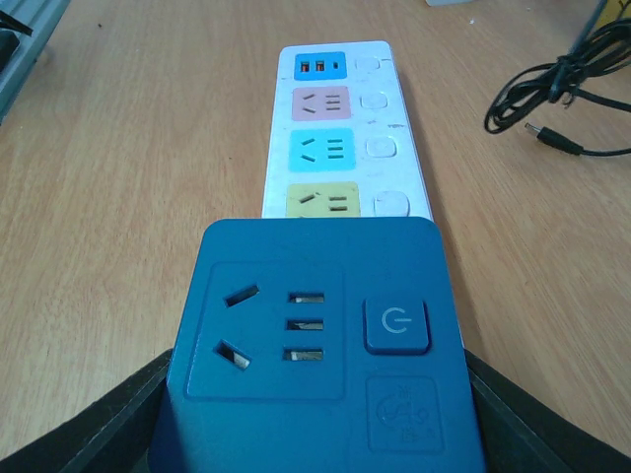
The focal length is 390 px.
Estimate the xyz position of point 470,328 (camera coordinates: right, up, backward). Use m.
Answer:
(0.071, -0.042, -0.172)

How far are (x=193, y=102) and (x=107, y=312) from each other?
0.173m

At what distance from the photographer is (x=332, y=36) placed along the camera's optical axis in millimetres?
344

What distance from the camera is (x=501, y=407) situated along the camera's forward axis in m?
0.065

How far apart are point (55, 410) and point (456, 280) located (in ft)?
0.613

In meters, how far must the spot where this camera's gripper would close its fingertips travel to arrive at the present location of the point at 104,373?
0.121

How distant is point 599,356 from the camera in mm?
162

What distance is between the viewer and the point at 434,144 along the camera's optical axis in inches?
9.81

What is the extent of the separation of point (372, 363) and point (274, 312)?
2.2cm

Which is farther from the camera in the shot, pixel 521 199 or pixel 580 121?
pixel 580 121

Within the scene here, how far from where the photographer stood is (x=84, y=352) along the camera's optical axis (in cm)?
17.5

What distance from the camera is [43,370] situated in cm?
17.1

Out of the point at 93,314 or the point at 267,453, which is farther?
the point at 93,314

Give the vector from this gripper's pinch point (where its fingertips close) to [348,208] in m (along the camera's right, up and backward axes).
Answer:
(0.016, 0.046, -0.086)

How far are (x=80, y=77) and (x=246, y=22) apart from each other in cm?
15.8

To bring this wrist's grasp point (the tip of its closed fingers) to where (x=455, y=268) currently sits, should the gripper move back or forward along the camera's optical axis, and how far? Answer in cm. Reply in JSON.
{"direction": "forward", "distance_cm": 9.6}

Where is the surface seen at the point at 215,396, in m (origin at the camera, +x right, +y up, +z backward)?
(-0.018, -0.030, -0.072)

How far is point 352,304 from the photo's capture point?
0.081 m

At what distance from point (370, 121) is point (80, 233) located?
176mm

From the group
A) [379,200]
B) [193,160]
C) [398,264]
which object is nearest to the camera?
[398,264]

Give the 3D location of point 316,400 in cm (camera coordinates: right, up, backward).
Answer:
(0.1, -3.0, -7.0)

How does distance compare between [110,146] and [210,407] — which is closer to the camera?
[210,407]

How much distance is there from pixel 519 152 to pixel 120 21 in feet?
1.285

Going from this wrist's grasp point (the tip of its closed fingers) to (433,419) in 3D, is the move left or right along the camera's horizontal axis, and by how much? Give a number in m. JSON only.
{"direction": "right", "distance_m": 0.020}

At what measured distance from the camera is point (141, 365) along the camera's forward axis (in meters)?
0.170

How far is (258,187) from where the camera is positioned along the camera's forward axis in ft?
0.767

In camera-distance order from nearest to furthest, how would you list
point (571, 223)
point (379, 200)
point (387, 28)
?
point (379, 200)
point (571, 223)
point (387, 28)
